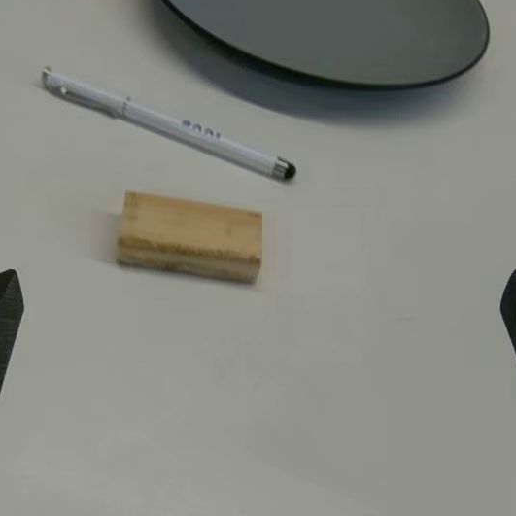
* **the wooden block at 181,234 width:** 2.9 cm
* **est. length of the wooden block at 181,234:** 5.7 cm
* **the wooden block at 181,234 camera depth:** 25.2 cm
